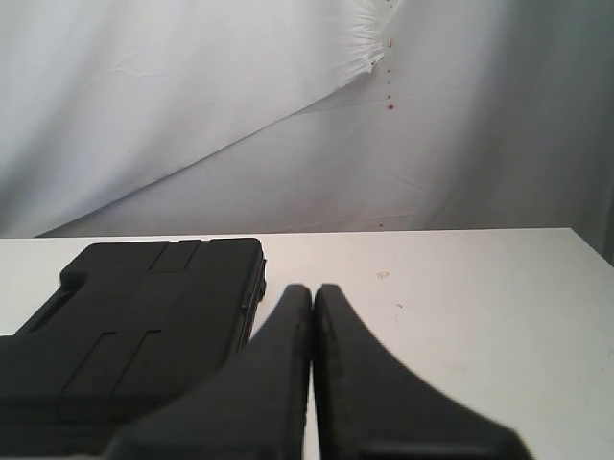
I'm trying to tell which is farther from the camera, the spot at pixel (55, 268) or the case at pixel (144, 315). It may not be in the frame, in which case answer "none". The spot at pixel (55, 268).
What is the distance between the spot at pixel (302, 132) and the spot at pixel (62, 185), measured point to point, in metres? 0.501 m.
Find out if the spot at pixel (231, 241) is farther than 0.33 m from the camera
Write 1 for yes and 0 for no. 1
